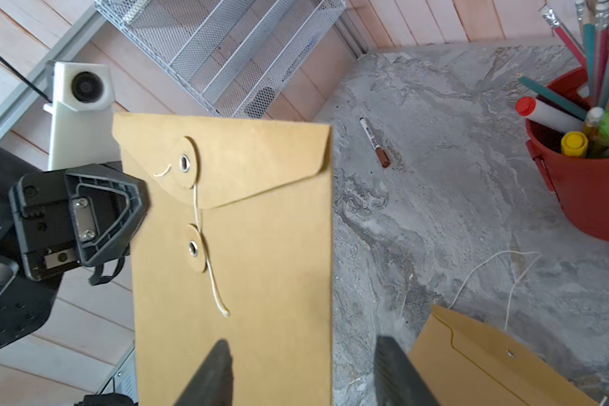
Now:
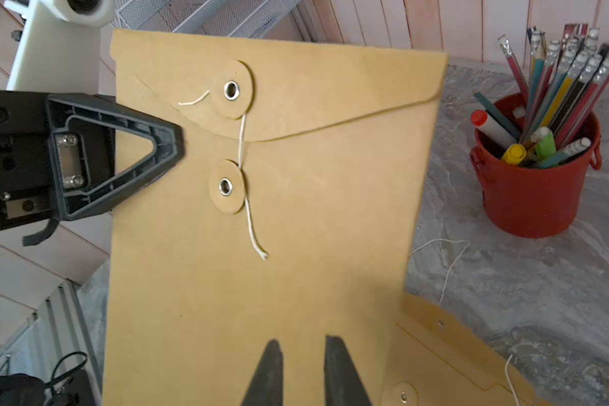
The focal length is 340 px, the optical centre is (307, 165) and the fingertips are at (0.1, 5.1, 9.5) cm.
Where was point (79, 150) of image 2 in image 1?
[90, 209]
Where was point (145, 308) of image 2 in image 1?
[159, 351]
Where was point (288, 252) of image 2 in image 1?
[241, 310]
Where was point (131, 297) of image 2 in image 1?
[150, 340]
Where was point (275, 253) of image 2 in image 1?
[233, 311]
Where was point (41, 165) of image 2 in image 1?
[67, 225]
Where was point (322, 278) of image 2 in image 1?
[268, 336]
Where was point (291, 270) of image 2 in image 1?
[245, 327]
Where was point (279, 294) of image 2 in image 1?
[241, 349]
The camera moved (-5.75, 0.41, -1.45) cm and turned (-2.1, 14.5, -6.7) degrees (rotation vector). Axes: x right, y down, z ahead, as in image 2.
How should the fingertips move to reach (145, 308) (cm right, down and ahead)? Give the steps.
Same point in image 1: (159, 351)
Lens distortion: small
Corrected for the turn = (159, 351) rotated by (2.1, -14.5, 6.7) degrees = (21, 339)
Shift in x = 21 - 145 = -124 px
Pixels from centre = 21 - 307 = -286 px
Depth = (focal length × move right - pixels from centre × move ahead) / shift = (340 × (-5.75) - (-286) × (-1.45)) / (-124) = (-1955 - 414.7) / (-124) = -2369.7 / (-124) = 19.1 cm
Right of the camera ≈ -9.1 cm
Down from the camera ≈ 7.5 cm
From the fingertips = (right, down, depth) - fingertips = (-9.1, 7.5, 19.1) - (0.1, 5.1, 9.5) = (-9.2, 2.4, 9.6) cm
If I closed now, would that point be between the fingertips? no
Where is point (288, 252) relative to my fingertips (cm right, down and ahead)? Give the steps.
Same point in image 1: (241, 310)
Lens distortion: small
Corrected for the turn = (241, 310) rotated by (2.1, -14.5, 6.7) degrees = (129, 294)
Shift in x = 129 - 288 = -159 px
Pixels from centre = 129 - 307 = -178 px
Depth = (focal length × move right - pixels from centre × move ahead) / shift = (340 × (-5.75) - (-178) × (-1.45)) / (-159) = (-1955 - 258.1) / (-159) = -2213.1 / (-159) = 13.9 cm
Right of the camera ≈ -0.8 cm
Down from the camera ≈ 3.4 cm
From the fingertips = (right, down, depth) - fingertips = (-0.8, 3.4, 13.9) - (0.1, 5.1, 9.5) = (-0.9, -1.7, 4.4) cm
If I closed now, would that point be between the fingertips? no
